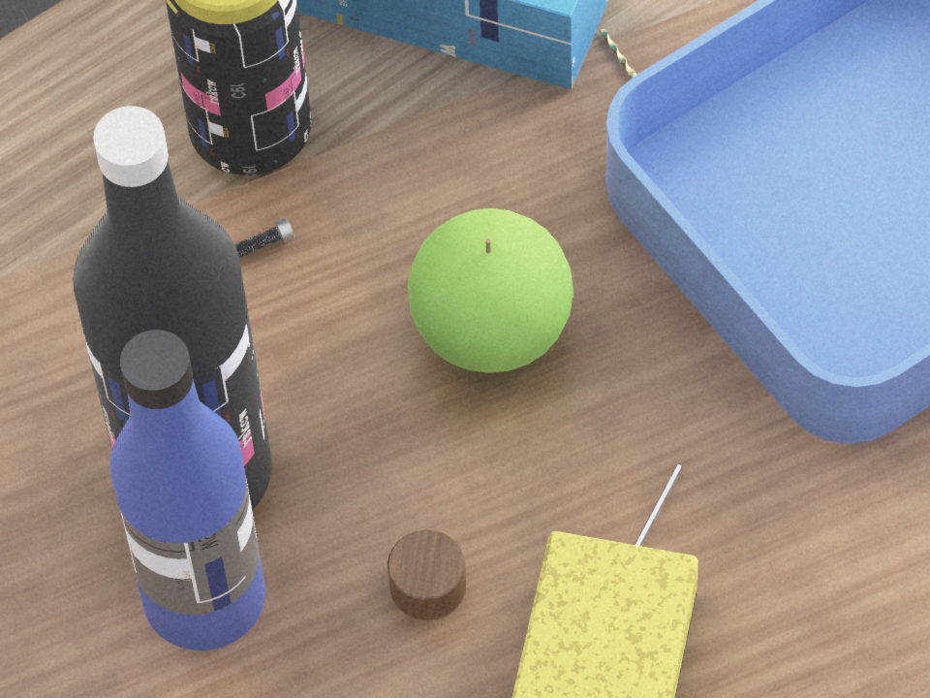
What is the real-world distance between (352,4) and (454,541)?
0.32 meters

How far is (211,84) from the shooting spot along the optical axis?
183.4 centimetres

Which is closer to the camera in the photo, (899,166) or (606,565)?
(606,565)

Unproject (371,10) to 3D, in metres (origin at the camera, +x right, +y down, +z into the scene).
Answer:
(-0.049, -0.177, 1.931)

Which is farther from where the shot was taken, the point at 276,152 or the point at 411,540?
the point at 276,152

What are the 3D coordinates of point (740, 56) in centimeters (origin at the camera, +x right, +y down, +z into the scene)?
(14.3, -15.1, 190.7)

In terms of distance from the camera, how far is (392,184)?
190.4 centimetres

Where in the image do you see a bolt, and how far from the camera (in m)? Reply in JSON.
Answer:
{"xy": [266, 237], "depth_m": 1.880}

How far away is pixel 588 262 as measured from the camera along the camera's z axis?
1878 millimetres

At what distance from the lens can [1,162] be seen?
1919 millimetres

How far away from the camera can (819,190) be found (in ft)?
6.20

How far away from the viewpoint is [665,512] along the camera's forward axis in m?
1.81

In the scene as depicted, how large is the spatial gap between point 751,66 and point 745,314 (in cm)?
17.6

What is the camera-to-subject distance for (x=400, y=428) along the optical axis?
6.015 feet

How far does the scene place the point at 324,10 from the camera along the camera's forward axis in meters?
1.95

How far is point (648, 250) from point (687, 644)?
0.22 metres

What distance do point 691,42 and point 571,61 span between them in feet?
0.23

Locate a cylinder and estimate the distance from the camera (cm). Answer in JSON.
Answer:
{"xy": [426, 575], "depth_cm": 176.5}

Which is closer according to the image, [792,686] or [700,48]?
[792,686]
